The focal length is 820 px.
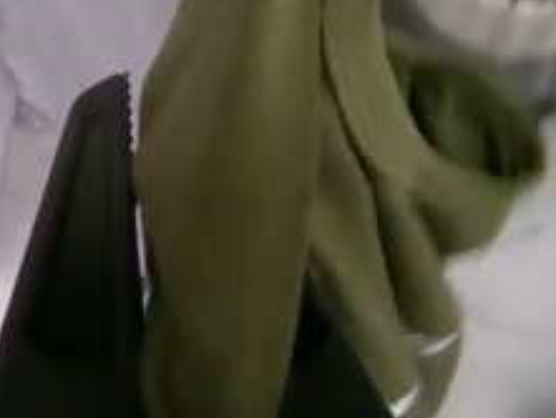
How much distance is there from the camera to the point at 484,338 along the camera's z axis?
1.125 meters

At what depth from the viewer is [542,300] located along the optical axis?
1.135 metres

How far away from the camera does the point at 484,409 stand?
109.5 cm

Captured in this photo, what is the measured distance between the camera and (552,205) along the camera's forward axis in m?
1.171

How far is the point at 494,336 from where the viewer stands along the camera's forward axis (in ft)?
3.695
